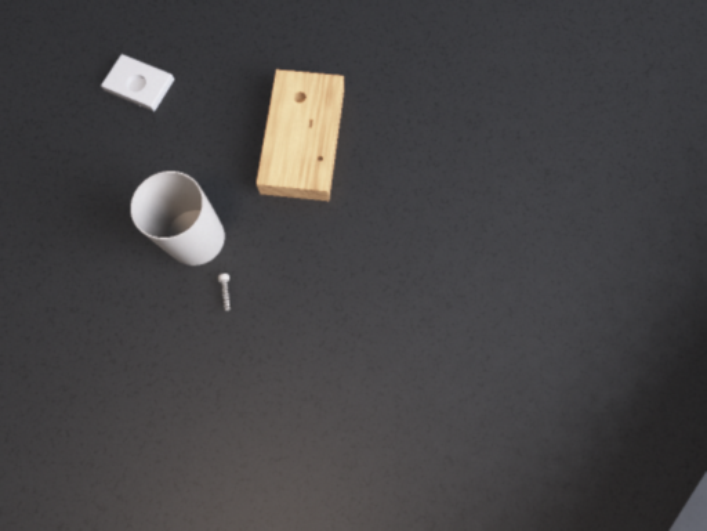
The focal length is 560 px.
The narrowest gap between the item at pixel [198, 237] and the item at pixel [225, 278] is 23 millimetres.
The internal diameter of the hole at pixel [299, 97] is 15 millimetres.
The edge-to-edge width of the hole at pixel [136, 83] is 24 millimetres.
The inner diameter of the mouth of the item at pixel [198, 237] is 68 millimetres.
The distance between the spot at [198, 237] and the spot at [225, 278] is 69 millimetres.
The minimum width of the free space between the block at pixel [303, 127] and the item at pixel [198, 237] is 55 millimetres.
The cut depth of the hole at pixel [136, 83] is 8 millimetres.
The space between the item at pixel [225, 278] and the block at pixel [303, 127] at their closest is 102 millimetres.
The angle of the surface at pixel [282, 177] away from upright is 90 degrees.
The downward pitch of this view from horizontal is 74 degrees.
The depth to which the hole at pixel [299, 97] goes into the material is 16 millimetres.
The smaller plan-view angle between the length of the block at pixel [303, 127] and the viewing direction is 9 degrees.
